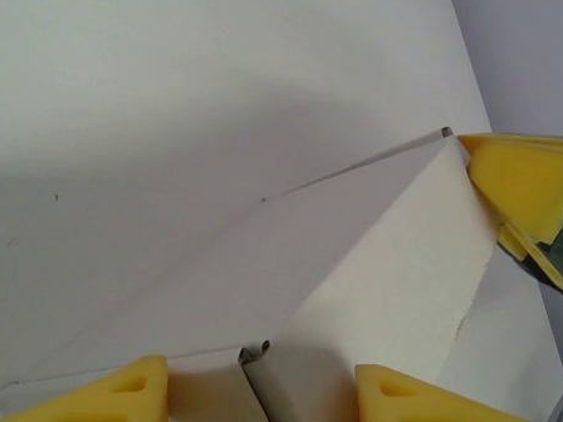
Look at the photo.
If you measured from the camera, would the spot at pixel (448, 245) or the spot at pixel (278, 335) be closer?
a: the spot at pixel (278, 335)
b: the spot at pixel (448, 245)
a
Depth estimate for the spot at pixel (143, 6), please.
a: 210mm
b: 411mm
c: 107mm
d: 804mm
a
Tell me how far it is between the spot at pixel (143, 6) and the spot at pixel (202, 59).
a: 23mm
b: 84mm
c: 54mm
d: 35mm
d
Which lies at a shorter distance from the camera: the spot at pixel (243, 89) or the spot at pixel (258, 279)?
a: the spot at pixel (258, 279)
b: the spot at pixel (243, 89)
a
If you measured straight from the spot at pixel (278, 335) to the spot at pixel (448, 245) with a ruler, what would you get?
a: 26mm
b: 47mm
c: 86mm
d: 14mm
c
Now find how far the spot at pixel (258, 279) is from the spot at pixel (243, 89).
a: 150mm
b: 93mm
a
